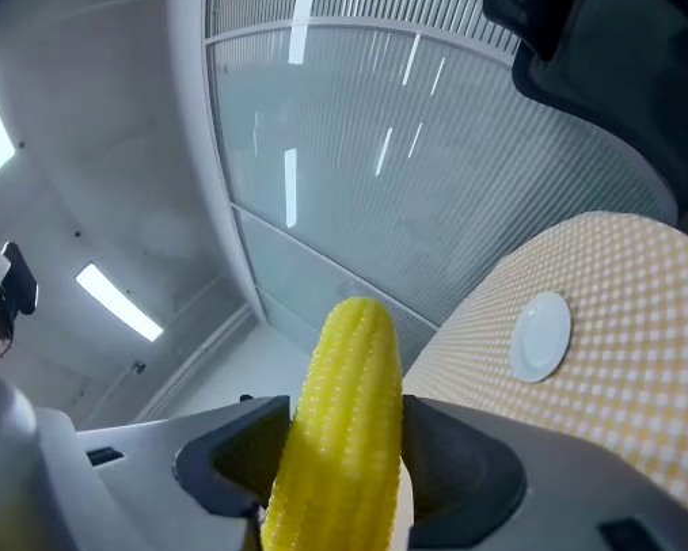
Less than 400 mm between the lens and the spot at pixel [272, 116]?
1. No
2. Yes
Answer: 1. No
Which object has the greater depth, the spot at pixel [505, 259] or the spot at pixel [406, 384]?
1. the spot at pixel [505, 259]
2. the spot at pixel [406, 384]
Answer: 2. the spot at pixel [406, 384]
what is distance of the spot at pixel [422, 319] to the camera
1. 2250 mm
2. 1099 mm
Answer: 2. 1099 mm
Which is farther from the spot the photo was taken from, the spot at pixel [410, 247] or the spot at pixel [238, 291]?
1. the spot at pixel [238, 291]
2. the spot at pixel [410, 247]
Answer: 1. the spot at pixel [238, 291]
